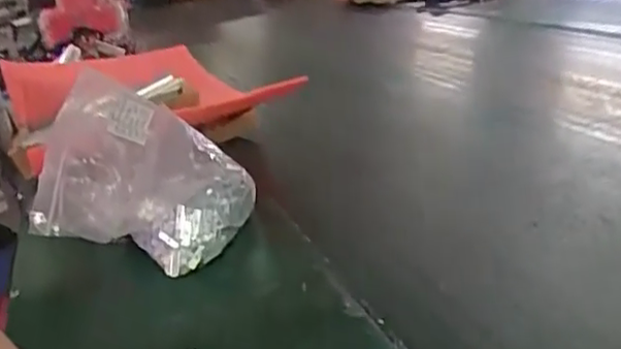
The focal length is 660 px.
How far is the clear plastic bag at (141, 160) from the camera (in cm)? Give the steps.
Endpoints: (46, 134), (237, 232)
Actual size ~ 20.1 cm
Apparent size = sqrt((237 - 46)**2 + (232 - 134)**2) = 215 px
Distance = focal length * actual size / apparent size = 660 * 20.1 / 215 = 61.7 cm
